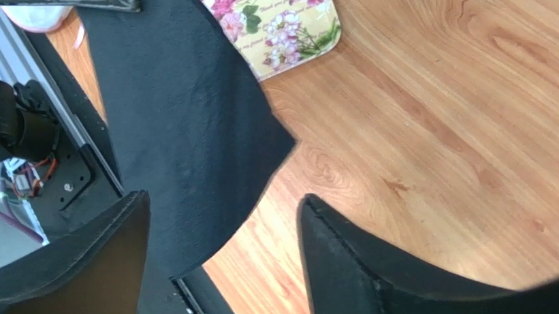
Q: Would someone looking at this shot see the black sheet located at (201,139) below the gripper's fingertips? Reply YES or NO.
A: NO
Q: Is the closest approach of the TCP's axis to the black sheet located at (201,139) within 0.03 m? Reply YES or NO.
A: YES
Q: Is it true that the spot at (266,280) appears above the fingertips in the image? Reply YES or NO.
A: NO
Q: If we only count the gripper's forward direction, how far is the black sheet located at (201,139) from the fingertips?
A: approximately 0.04 m
